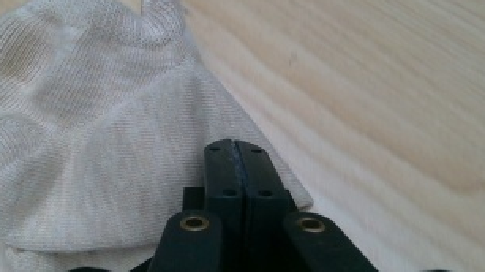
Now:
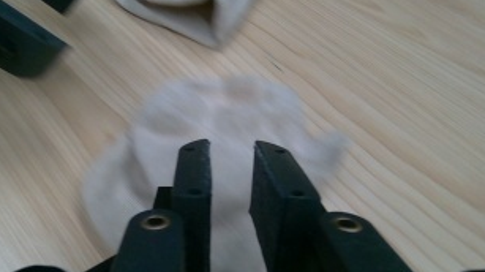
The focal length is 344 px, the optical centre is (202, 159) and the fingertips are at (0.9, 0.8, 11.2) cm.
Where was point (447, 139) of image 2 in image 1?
[418, 94]
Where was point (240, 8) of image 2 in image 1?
out of view
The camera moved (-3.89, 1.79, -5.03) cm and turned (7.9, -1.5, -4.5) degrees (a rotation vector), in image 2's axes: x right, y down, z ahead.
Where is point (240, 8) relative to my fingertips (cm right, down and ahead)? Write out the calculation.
Match in image 1: out of view, so can't triangulate
Depth ~ 21.5 cm
Right of the camera = (x - centre x) * depth / focal length = (240 - 202) * 21.5 / 344 = 2.4 cm
Down from the camera = (y - centre y) * depth / focal length = (8 - 159) * 21.5 / 344 = -9.4 cm
Offset = (right, down, depth) - fingertips = (2.4, -9.4, 21.5) - (0.9, 0.8, 11.2) = (1.5, -10.2, 10.3) cm
Would the fingertips close on that exact spot? no
